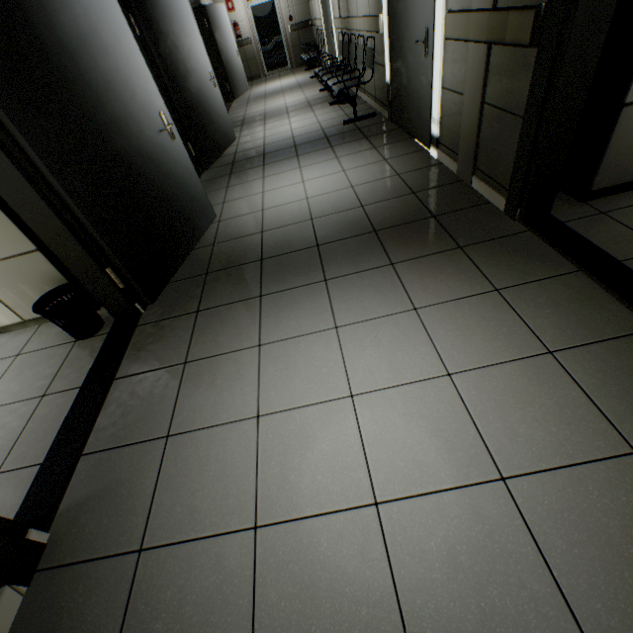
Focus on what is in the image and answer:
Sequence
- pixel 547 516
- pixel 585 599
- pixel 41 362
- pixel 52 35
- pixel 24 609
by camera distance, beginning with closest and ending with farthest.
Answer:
pixel 585 599 → pixel 547 516 → pixel 24 609 → pixel 52 35 → pixel 41 362

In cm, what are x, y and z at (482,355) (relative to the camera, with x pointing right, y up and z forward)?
(85, -20, 163)

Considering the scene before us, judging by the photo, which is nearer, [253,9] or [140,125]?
[140,125]

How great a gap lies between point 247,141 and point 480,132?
4357mm

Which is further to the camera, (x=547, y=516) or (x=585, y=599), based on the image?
(x=547, y=516)

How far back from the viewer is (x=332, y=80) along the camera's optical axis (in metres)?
5.60

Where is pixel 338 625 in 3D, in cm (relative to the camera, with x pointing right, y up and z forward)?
(7, -101, 104)

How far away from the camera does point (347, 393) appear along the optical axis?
164cm

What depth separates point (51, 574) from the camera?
1329mm

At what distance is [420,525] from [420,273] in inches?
59.3

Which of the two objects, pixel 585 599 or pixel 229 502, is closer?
pixel 585 599

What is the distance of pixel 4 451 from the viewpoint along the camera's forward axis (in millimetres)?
1849

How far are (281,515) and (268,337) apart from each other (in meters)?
1.03

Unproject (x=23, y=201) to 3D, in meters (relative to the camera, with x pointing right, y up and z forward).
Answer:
(-1.72, 0.68, 1.85)

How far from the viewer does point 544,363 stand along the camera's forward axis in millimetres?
1528

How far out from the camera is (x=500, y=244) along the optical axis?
221 centimetres

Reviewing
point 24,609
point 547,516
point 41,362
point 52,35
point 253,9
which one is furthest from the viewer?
point 253,9

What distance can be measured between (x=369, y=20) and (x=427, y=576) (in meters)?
6.22

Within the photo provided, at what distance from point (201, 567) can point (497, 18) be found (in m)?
3.40

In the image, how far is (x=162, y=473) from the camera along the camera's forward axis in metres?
1.54

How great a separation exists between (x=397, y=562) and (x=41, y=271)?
115 inches

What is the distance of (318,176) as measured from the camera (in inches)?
150

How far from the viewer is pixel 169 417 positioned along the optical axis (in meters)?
1.77
